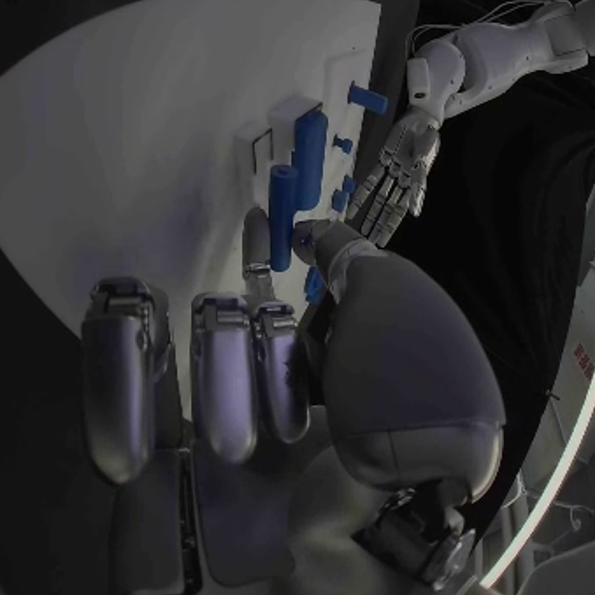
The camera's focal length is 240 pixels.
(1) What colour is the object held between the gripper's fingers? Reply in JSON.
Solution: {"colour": "blue"}
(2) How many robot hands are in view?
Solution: There are two robot hands in view.
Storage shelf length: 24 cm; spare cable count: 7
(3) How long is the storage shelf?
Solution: 24 cm
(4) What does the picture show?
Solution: A robot hand grips a small cylinder over a pale work surface holding other small parts, with a second robot arm and hand nearby.
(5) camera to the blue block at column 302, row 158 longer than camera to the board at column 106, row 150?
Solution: yes
